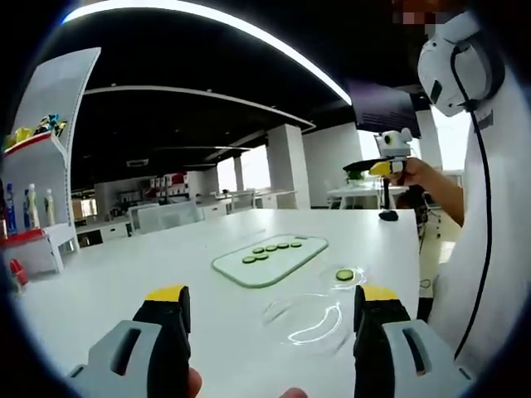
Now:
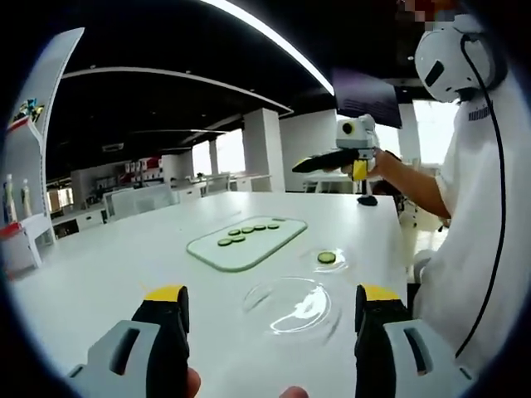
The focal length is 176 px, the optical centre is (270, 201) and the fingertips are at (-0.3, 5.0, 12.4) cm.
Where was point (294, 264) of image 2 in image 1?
[314, 281]
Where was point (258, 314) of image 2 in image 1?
[276, 327]
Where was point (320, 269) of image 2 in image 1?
[338, 286]
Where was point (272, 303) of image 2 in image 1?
[290, 316]
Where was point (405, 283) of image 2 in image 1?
[417, 296]
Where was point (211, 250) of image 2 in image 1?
[236, 267]
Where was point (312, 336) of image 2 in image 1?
[325, 347]
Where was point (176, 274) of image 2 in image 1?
[199, 287]
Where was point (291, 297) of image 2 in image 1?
[308, 312]
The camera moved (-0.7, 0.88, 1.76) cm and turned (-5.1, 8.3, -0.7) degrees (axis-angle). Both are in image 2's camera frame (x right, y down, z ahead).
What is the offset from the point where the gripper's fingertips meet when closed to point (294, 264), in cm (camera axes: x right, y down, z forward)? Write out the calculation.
Same point in image 1: (314, 281)
Lens distortion: small
Corrected for the turn = (314, 281) rotated by (5.1, -8.3, 0.7) degrees = (286, 261)
Shift in x = 286 - 294 = -8 px, too small to triangulate
Depth ≈ 28.7 cm
Right of the camera ≈ 4.1 cm
Down from the camera ≈ 10.7 cm
Offset = (right, down, depth) - fingertips = (4.1, 10.7, 28.7) - (-0.3, 5.0, 12.4) = (4.4, 5.7, 16.3) cm
Between the fingers? no
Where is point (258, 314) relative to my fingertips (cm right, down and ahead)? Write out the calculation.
Same point in image 1: (276, 327)
Lens distortion: too large to triangulate
Depth ≈ 17.7 cm
Right of the camera ≈ -1.5 cm
Down from the camera ≈ 13.4 cm
Offset = (right, down, depth) - fingertips = (-1.5, 13.4, 17.7) - (-0.3, 5.0, 12.4) = (-1.2, 8.4, 5.3) cm
Between the fingers? no
